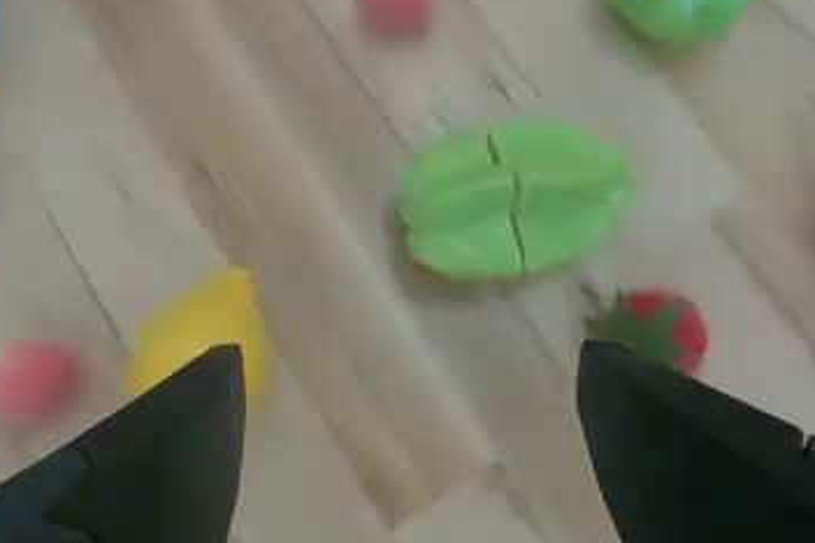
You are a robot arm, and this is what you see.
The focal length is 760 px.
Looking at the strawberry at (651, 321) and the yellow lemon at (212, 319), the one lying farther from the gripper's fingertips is the strawberry.
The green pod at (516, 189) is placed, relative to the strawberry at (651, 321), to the left in this shot.
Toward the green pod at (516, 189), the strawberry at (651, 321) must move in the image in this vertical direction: up.
